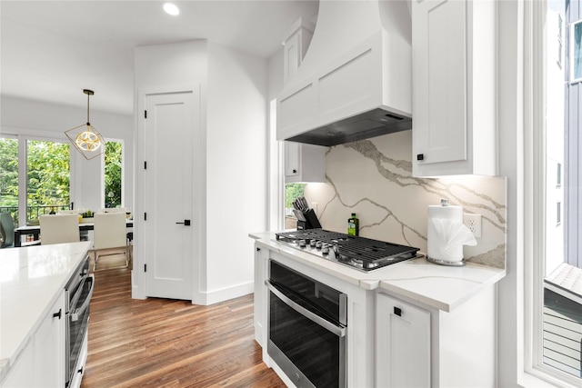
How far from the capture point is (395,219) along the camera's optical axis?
1.80 meters

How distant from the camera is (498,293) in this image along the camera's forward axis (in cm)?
134

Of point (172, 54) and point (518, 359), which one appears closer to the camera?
point (518, 359)

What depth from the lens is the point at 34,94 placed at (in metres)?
4.55

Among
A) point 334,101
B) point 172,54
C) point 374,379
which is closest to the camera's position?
point 374,379

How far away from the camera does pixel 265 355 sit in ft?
6.22

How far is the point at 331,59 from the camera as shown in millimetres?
1635

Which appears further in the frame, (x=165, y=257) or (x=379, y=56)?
(x=165, y=257)

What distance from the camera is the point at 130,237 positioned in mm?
4797

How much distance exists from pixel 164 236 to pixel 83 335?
1434 millimetres

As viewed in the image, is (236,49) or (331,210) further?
(236,49)

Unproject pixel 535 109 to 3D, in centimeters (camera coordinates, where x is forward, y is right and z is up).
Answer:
(132, 121, 42)

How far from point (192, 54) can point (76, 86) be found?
2610 mm

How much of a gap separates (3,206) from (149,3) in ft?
16.0

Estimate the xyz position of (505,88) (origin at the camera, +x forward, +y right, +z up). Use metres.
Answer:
(1.32, 1.06, 0.52)

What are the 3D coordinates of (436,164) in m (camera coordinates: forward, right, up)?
(1.30, 0.70, 0.14)

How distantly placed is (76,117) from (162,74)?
351cm

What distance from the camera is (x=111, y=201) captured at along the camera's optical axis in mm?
5730

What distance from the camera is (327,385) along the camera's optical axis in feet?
4.37

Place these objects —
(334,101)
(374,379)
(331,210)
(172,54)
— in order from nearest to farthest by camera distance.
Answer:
(374,379) → (334,101) → (331,210) → (172,54)

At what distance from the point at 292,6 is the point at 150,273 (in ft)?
10.3

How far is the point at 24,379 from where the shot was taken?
2.81ft

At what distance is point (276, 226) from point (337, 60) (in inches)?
89.3
